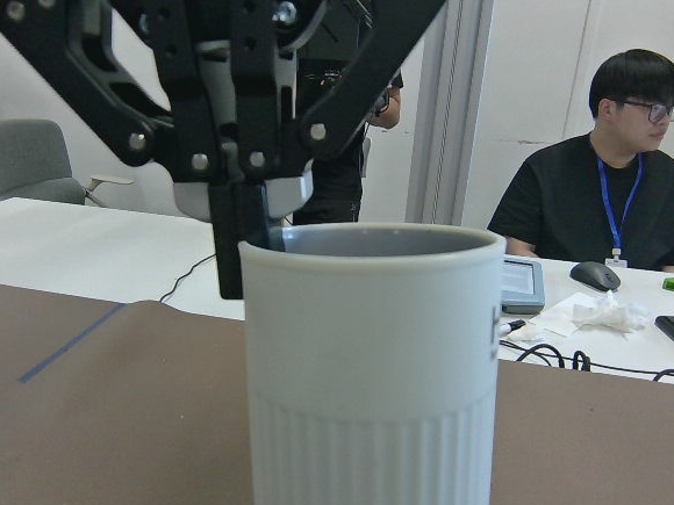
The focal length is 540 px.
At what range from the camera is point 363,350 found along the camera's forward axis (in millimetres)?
137

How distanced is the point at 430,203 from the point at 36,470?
43.7 centimetres

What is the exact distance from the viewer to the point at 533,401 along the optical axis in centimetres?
57.3

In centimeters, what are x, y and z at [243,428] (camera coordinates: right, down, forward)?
(-8.8, 16.7, 50.7)

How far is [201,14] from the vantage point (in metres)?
0.149

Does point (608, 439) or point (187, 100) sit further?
point (608, 439)

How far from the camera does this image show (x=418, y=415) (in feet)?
0.466

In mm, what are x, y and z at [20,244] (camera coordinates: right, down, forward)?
(-707, -18, 1194)

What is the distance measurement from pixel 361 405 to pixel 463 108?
1.469 ft

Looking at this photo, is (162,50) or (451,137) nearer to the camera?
(162,50)

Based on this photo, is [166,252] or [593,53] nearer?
[166,252]

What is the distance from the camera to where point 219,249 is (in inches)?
6.62

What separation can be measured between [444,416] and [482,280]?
0.125 feet

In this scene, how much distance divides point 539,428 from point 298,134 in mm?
476

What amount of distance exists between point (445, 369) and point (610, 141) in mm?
1502

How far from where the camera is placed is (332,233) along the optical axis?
207 millimetres

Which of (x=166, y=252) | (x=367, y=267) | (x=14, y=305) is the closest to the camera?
(x=367, y=267)

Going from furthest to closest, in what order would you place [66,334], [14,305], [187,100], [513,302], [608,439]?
[513,302], [14,305], [66,334], [608,439], [187,100]

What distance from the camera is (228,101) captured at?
16.8cm

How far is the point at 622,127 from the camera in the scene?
54.23 inches

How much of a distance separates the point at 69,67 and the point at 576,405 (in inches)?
22.62

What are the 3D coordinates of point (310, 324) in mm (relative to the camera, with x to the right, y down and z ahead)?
(-7, 19, 139)

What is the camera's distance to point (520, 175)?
1.560 meters
